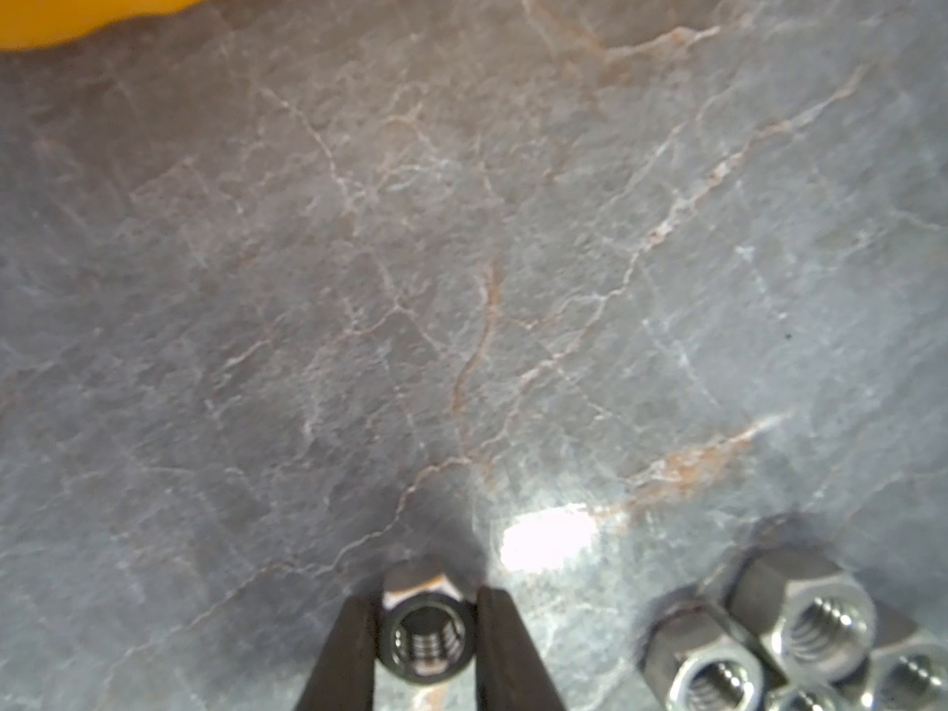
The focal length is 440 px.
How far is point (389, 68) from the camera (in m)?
0.084
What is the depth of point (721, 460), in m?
0.102
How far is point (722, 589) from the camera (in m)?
0.107
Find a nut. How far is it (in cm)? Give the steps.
Pixel: (802, 604)
Edges: (764, 650), (851, 575)
Span in the image = √((851 − 764)² + (650 − 575)²) = 115 px
True span ≈ 2.4 cm
Depth = focal length × true span ÷ span in the image = 440 × 2.4 ÷ 115 = 9.2 cm
